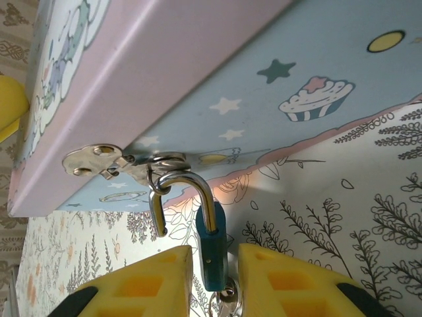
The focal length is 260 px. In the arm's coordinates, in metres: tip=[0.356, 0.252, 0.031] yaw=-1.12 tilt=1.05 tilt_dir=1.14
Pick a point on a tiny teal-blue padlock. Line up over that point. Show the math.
Tiny teal-blue padlock: pixel (211, 254)
Where the gripper would land: (215, 256)
Offset right in the image ≈ -0.001 m
Offset up in the image ≈ 0.000 m
Image right, in the arm's axes = (cos(yaw), sin(yaw)) = (cos(-1.12), sin(-1.12)) = (0.436, -0.900)
Image up, in the arm's axes = (-sin(yaw), cos(yaw)) = (0.900, 0.436)
Move = offset right × image right + offset up × image up = -0.001 × (0.436, -0.900) + 0.000 × (0.900, 0.436) = (0.000, 0.001) m
New position = tip + move = (0.356, 0.252) + (0.000, 0.001) = (0.356, 0.253) m
Length of the move = √(0.000² + 0.001²) = 0.001 m
Already lined up (within 0.02 m)? 0.001 < 0.02, so yes
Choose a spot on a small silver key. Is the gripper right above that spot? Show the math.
Small silver key: pixel (229, 300)
Where the gripper would land: (215, 256)
Offset right in the image ≈ -0.012 m (measured in the arm's xy plane; from this camera angle, the point appears right of the landing spot)
Offset up in the image ≈ -0.018 m
Image right, in the arm's axes = (cos(yaw), sin(yaw)) = (cos(-1.12), sin(-1.12)) = (0.436, -0.900)
Image up, in the arm's axes = (-sin(yaw), cos(yaw)) = (0.900, 0.436)
Move = offset right × image right + offset up × image up = -0.012 × (0.436, -0.900) + (-0.018) × (0.900, 0.436) = (-0.021, 0.003) m
New position = tip + move = (0.356, 0.252) + (-0.021, 0.003) = (0.335, 0.255) m
Length of the move = √((-0.021)² + 0.003²) = 0.021 m
Lined up (within 0.02 m)? 0.021 ≥ 0.02, so no
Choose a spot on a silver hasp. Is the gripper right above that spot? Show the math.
Silver hasp: pixel (99, 160)
Where the gripper would land: (215, 256)
Offset right in the image ≈ 0.001 m
Offset up in the image ≈ 0.028 m
Image right, in the arm's axes = (cos(yaw), sin(yaw)) = (cos(-1.12), sin(-1.12)) = (0.436, -0.900)
Image up, in the arm's axes = (-sin(yaw), cos(yaw)) = (0.900, 0.436)
Move = offset right × image right + offset up × image up = 0.001 × (0.436, -0.900) + 0.028 × (0.900, 0.436) = (0.026, 0.011) m
New position = tip + move = (0.356, 0.252) + (0.026, 0.011) = (0.382, 0.263) m
Length of the move = √(0.026² + 0.011²) = 0.028 m
Lined up (within 0.02 m)? 0.028 ≥ 0.02, so no
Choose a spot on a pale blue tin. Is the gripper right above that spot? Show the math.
Pale blue tin: pixel (316, 59)
Where the gripper would land: (215, 256)
Offset right in the image ≈ 0.056 m
Offset up in the image ≈ 0.040 m
Image right, in the arm's axes = (cos(yaw), sin(yaw)) = (cos(-1.12), sin(-1.12)) = (0.436, -0.900)
Image up, in the arm's axes = (-sin(yaw), cos(yaw)) = (0.900, 0.436)
Move = offset right × image right + offset up × image up = 0.056 × (0.436, -0.900) + 0.040 × (0.900, 0.436) = (0.060, -0.033) m
New position = tip + move = (0.356, 0.252) + (0.060, -0.033) = (0.416, 0.219) m
Length of the move = √(0.060² + (-0.033)²) = 0.068 m
Lined up (within 0.02 m)? 0.068 ≥ 0.02, so no
